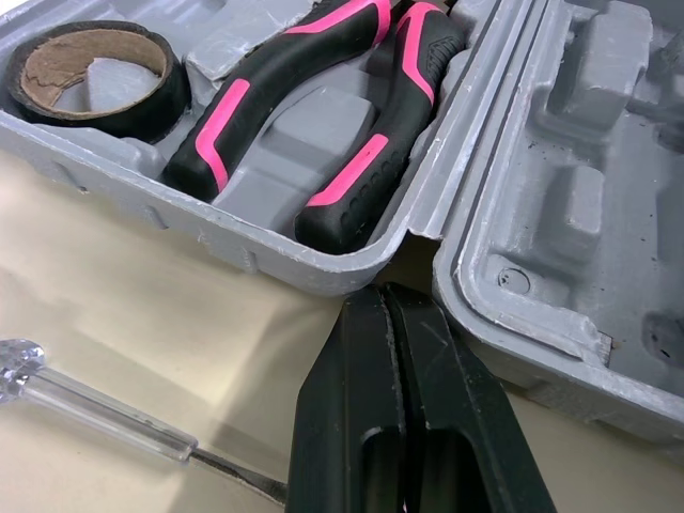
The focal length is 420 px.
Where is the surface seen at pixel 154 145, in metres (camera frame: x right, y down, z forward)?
(-0.051, -0.029, 0.115)

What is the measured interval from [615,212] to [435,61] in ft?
0.210

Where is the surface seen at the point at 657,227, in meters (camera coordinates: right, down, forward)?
(0.084, -0.007, 0.112)

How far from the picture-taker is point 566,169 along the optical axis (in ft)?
0.376

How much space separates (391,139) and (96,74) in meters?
0.086

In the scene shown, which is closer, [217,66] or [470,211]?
[470,211]

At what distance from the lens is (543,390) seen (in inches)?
3.16

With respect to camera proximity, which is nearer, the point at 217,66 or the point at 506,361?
the point at 506,361

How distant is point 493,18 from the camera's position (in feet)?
0.415

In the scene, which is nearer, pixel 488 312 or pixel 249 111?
pixel 488 312

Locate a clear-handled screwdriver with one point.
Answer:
[96, 412]

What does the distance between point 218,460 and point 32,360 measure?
4.8 centimetres

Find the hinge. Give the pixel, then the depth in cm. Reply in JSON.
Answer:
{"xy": [424, 230], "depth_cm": 8.2}

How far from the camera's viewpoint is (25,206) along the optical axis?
0.113 meters

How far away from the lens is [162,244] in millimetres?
108

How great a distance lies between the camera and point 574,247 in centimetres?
10.0

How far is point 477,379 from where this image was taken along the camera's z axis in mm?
62

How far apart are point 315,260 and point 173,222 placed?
0.134ft

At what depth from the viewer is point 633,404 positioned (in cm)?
6.9
